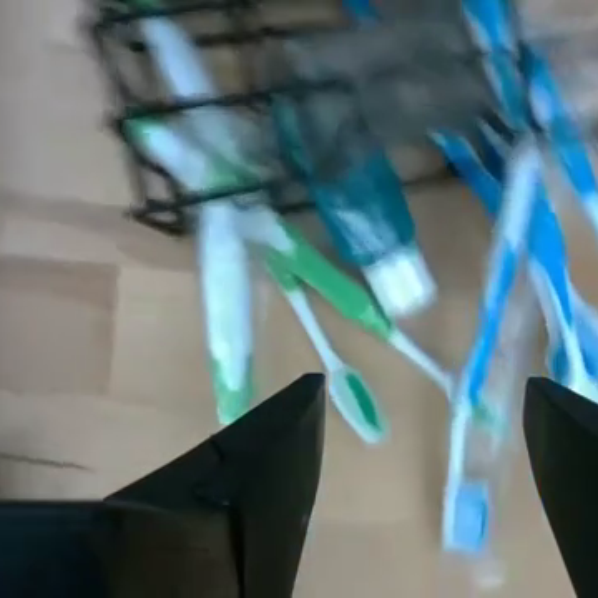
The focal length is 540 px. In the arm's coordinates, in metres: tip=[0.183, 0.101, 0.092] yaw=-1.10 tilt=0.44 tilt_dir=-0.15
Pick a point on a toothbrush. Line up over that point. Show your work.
Toothbrush: pixel (348, 389)
Going straight down, the gripper lands at: (331, 354)
Offset right in the image: about 0.004 m
Offset up in the image: about -0.012 m
Image right, in the arm's axes = (cos(yaw), sin(yaw)) = (cos(-1.10), sin(-1.10)) = (0.454, -0.891)
Image up, in the arm's axes = (-sin(yaw), cos(yaw)) = (0.891, 0.454)
Move = offset right * image right + offset up * image up = 0.004 * (0.454, -0.891) + (-0.012) * (0.891, 0.454) = (-0.009, -0.009) m
Goal = tip + move = (0.183, 0.101) + (-0.009, -0.009) = (0.174, 0.092) m
Length of the move = sqrt((-0.009)^2 + (-0.009)^2) = 0.013 m
Lined up to begin with (within 0.02 m)? 0.013 < 0.02, so yes
